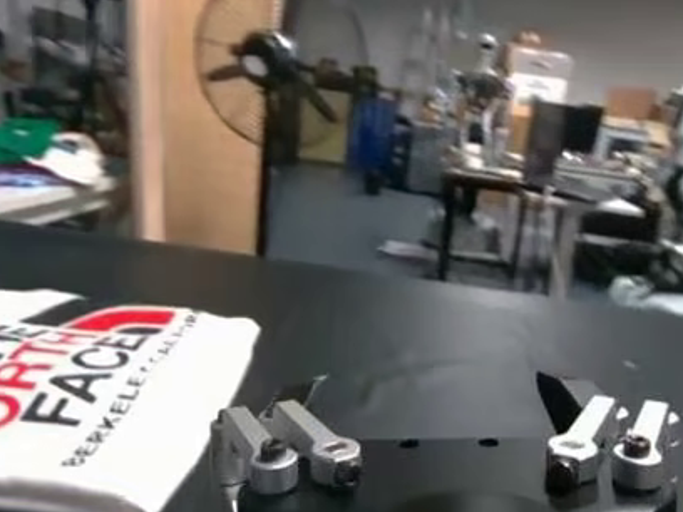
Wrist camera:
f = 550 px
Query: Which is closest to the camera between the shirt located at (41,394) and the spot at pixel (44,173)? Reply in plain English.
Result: For the shirt located at (41,394) versus the spot at pixel (44,173), closer to the camera is the shirt located at (41,394).
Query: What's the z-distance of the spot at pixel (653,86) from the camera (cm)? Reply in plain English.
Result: From the viewpoint of this photo, the spot at pixel (653,86) is 639.9 cm away.
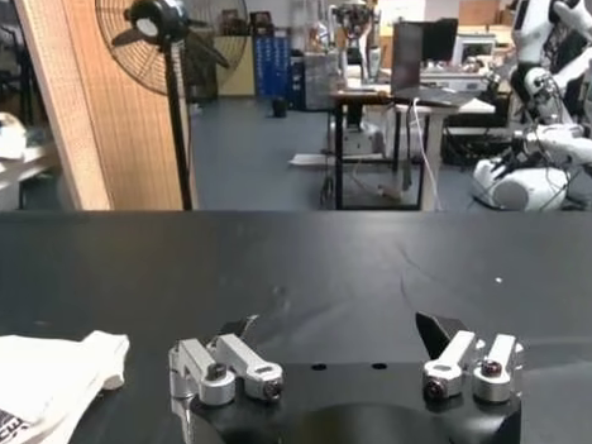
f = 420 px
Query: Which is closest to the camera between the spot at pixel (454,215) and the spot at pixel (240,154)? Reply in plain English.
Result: For the spot at pixel (454,215) versus the spot at pixel (240,154), closer to the camera is the spot at pixel (454,215).
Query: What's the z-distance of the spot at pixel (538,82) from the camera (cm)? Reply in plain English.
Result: From the viewpoint of this photo, the spot at pixel (538,82) is 217.4 cm away.
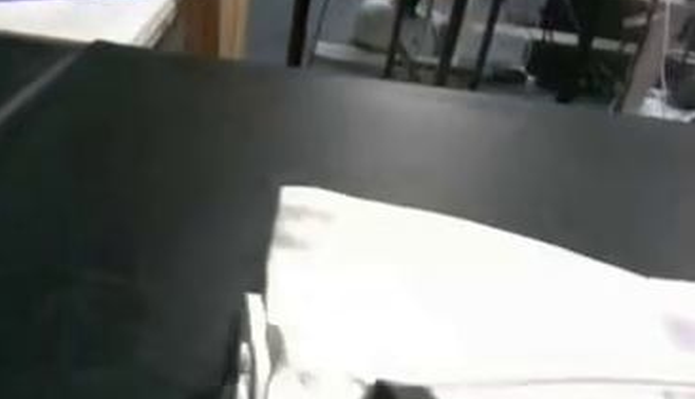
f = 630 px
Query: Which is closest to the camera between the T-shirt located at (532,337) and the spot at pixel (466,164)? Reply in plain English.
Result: For the T-shirt located at (532,337) versus the spot at pixel (466,164), closer to the camera is the T-shirt located at (532,337).
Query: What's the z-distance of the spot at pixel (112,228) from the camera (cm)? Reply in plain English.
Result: From the viewpoint of this photo, the spot at pixel (112,228) is 30.9 cm away.
